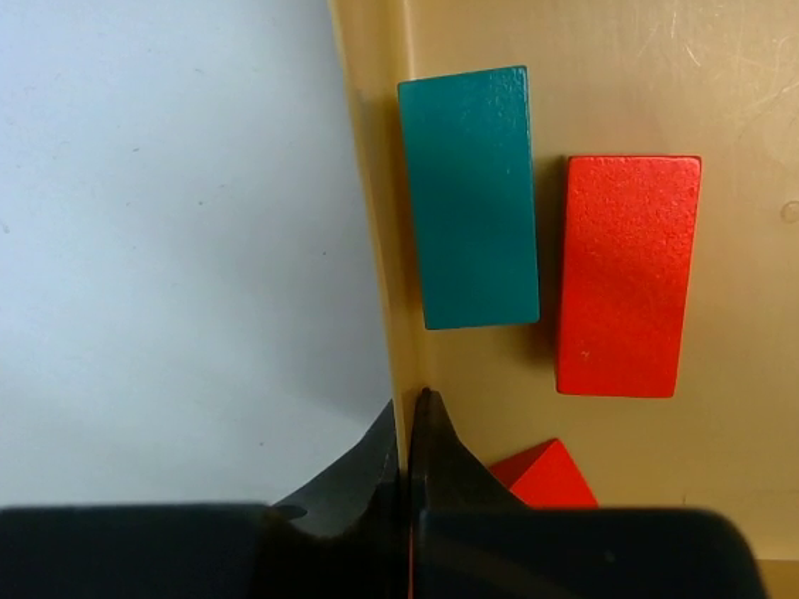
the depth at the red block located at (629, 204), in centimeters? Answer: Looks like 12.4 centimeters.
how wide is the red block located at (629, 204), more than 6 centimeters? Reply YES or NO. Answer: NO
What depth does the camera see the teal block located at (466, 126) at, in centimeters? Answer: Maybe 11.3 centimeters.
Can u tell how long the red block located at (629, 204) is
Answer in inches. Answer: Maybe 2.2 inches.
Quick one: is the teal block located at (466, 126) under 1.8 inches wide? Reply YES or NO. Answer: YES
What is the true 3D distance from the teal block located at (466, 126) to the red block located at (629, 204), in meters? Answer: Just about 0.041 meters.
